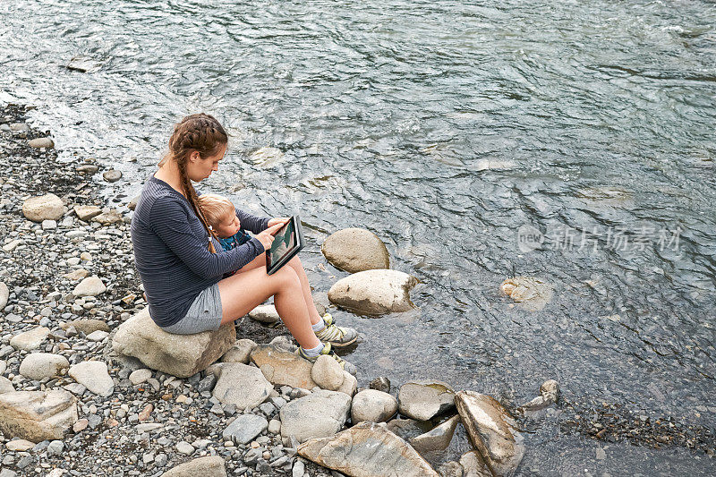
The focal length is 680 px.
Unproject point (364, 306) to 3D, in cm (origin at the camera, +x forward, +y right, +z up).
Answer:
(567, 6, -57)

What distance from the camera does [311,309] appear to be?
16.1 feet

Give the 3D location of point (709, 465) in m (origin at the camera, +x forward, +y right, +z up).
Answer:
(4.16, 2.15, -1.39)

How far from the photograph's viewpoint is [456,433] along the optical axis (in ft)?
14.5

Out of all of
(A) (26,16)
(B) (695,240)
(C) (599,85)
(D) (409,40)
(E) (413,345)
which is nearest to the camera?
(E) (413,345)

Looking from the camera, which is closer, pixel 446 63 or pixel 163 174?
pixel 163 174

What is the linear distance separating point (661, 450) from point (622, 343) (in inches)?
44.5

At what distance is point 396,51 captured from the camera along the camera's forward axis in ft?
35.9

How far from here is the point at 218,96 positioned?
9.78 m

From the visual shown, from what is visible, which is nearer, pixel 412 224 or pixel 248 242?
pixel 248 242

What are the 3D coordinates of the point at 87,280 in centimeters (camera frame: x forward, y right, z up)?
(557, -221, -34)

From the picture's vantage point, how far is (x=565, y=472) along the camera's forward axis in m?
4.15

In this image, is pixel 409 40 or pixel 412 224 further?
pixel 409 40

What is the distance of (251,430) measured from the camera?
13.6 feet

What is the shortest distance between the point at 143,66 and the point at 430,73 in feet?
15.2

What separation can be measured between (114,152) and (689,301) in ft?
21.9

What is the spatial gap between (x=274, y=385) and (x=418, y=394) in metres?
0.99

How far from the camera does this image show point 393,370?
505cm

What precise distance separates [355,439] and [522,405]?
4.34 ft

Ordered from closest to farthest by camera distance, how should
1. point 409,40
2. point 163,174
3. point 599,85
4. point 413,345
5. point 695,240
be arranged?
1. point 163,174
2. point 413,345
3. point 695,240
4. point 599,85
5. point 409,40

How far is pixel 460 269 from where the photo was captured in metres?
6.23

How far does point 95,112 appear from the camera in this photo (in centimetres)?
964

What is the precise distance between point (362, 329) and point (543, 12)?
8504 mm
